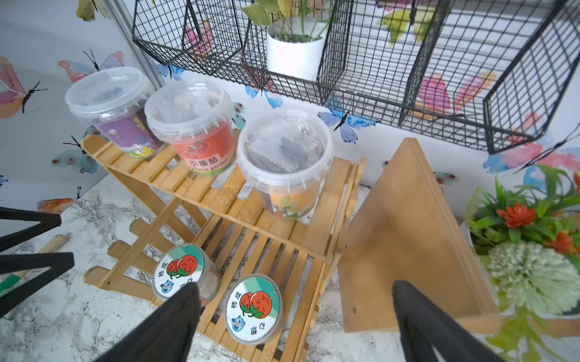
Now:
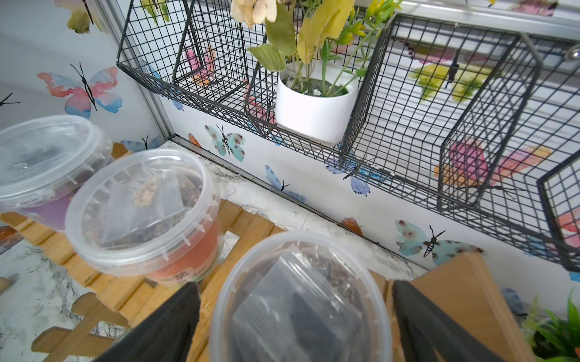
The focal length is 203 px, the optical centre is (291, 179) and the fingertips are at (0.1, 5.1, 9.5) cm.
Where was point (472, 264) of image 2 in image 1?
[410, 144]
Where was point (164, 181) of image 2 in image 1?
[195, 97]
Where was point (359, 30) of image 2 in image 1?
out of view
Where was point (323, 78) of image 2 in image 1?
[303, 33]
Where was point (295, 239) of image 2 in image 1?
[281, 115]
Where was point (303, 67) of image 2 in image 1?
[285, 21]
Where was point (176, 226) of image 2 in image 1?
[208, 113]
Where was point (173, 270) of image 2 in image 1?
[208, 152]
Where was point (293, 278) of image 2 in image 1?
[282, 131]
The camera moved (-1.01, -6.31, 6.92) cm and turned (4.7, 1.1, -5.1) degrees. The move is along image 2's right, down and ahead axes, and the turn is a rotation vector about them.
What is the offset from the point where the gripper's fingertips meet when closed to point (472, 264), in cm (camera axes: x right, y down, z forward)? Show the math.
Match in image 1: (410, 144)
Lens distortion: small, but non-square pixels can throw off triangulation
Depth by eye ≈ 14.5 cm
Right of the camera ≈ 12.9 cm
Down from the camera ≈ 5.7 cm
From the fingertips = (right, down, depth) − fingertips = (12.9, 5.7, 14.5) − (0.1, 5.1, 9.5) = (12.8, 0.6, 5.0) cm
Would the fingertips close on that exact spot? no
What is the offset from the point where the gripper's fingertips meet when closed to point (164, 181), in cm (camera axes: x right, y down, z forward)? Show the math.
Match in image 1: (195, 97)
Lens distortion: small, but non-square pixels can throw off triangulation
Depth by eye ≈ 11.5 cm
Right of the camera = (x − centre x) × depth ÷ focal length = (164 − 291) × 11.5 ÷ 203 = -7.2 cm
Down from the camera = (y − centre y) × depth ÷ focal length = (181 − 179) × 11.5 ÷ 203 = 0.1 cm
From the fingertips = (right, down, depth) − fingertips = (-7.2, 0.1, 11.5) − (0.1, 5.1, 9.5) = (-7.3, -5.0, 2.0) cm
Would the fingertips close on that exact spot? no
